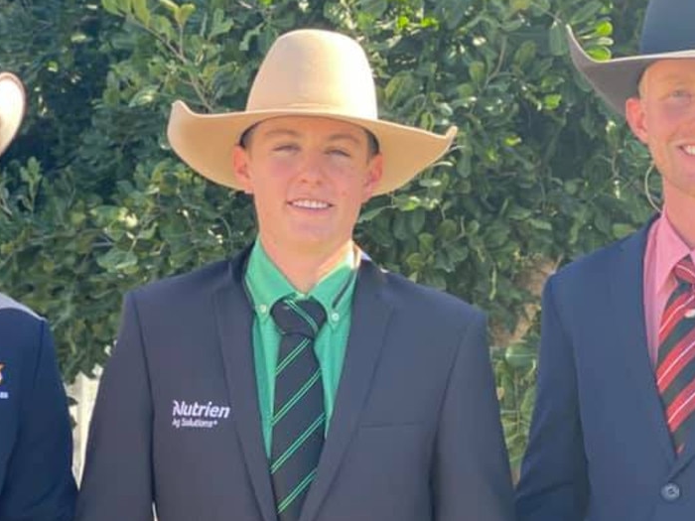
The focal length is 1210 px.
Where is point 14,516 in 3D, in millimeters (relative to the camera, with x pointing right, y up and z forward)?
(-818, -630, 2959)

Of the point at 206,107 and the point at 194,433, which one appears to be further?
the point at 206,107

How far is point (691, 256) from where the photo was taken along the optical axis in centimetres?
292

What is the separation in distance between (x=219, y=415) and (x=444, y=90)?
1.71 metres

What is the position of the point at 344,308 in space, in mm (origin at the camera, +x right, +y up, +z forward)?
(-9, -117, 2994)

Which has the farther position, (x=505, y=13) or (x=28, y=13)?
(x=28, y=13)

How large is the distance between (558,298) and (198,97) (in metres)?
1.46

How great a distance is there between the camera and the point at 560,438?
3067mm

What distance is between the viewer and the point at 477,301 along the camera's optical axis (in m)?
4.40

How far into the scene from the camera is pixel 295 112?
9.63 ft

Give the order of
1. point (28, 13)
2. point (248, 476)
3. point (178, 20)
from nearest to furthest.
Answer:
1. point (248, 476)
2. point (178, 20)
3. point (28, 13)

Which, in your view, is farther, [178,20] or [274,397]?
[178,20]

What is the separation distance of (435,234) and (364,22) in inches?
31.5

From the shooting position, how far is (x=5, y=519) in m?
2.96

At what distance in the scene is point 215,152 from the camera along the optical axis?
3.35m

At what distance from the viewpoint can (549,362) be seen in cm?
310

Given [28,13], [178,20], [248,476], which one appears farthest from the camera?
[28,13]

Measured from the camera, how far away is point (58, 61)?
4554 millimetres

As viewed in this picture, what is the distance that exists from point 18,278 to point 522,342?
1.80 m

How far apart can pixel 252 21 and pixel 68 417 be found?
5.06ft

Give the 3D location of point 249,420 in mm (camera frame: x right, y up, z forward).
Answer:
(-228, -371, 2822)

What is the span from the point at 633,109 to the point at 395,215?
4.14 feet

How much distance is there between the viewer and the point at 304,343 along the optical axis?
2.93 m
